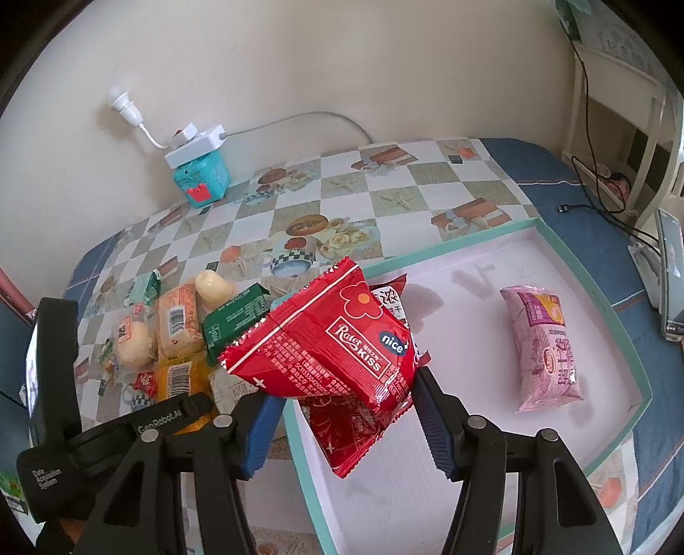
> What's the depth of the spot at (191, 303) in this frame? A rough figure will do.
0.26 metres, roughly.
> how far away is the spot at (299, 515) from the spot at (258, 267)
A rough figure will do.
0.25 metres
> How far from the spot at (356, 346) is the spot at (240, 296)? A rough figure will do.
Estimated: 0.17 metres.
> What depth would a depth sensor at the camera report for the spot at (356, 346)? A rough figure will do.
0.10 metres, roughly.
